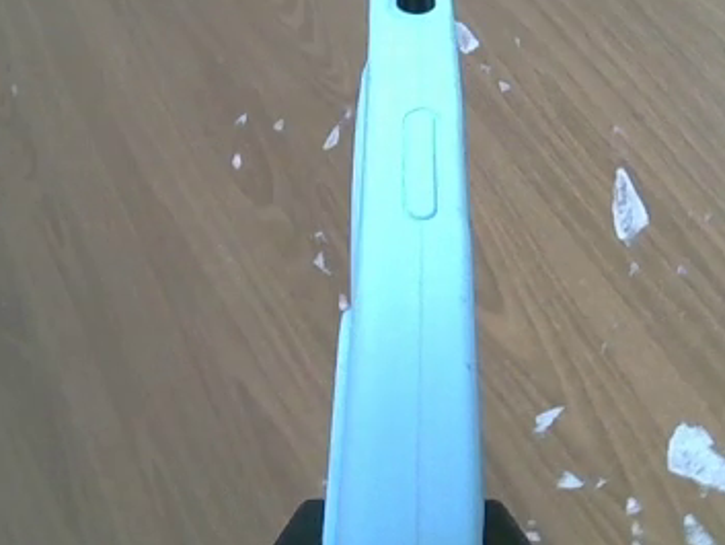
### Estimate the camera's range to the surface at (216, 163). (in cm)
43.3 centimeters

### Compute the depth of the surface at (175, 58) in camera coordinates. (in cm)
46.5 centimeters

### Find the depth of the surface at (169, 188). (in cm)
45.1 centimeters

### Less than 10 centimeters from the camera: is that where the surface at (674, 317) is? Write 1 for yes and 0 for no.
0

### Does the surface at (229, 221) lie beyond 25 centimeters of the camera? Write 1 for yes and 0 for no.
1

